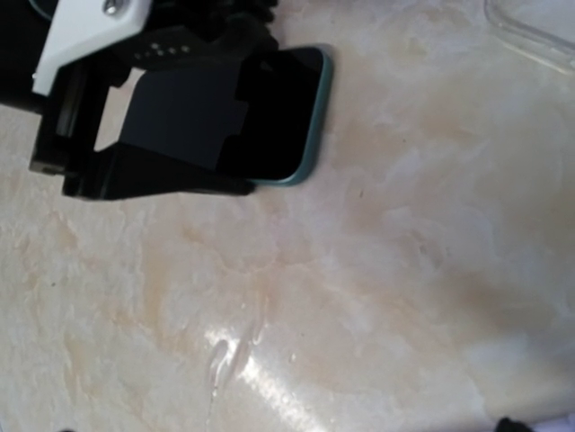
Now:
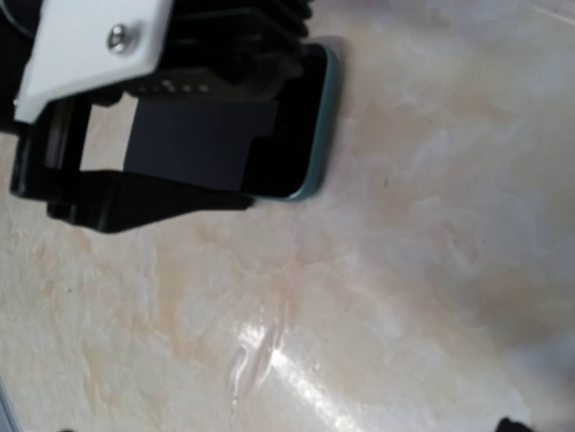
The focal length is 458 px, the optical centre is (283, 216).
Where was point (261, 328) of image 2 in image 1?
[242, 322]
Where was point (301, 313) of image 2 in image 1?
[280, 309]
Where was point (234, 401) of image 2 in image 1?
[214, 391]
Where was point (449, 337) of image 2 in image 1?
[414, 333]
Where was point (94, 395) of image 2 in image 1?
[75, 386]
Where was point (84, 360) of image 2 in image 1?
[66, 352]
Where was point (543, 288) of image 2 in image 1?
[498, 291]
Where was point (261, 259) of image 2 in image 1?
[244, 259]
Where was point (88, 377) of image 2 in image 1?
[69, 368]
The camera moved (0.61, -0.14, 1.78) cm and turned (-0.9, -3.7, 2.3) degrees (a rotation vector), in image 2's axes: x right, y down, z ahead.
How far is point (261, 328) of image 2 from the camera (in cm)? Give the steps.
Match in image 1: (242, 322)
Lens distortion: small
Without the rotation = (242, 322) rotated by (0.9, 3.7, -2.3) degrees = (276, 315)
Disparity in x = 276 - 261 = 15 px
Pixels from centre = 276 - 283 = -7 px
Depth = (focal length * move right - pixels from centre * move ahead) / disparity = (458 * 0.61 - (-7) * 1.78) / 15 = (279.38 - (-12.46)) / 15 = 291.84 / 15 = 19.5 cm
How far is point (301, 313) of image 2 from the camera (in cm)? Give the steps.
Match in image 1: (280, 309)
Lens distortion: small
Without the rotation = (280, 309) rotated by (0.9, 3.7, -2.3) degrees = (313, 301)
Disparity in x = 313 - 301 = 12 px
Pixels from centre = 313 - 283 = 30 px
Depth = (focal length * move right - pixels from centre * move ahead) / disparity = (458 * 0.61 - 30 * 1.78) / 12 = (279.38 - 53.4) / 12 = 225.98 / 12 = 18.8 cm
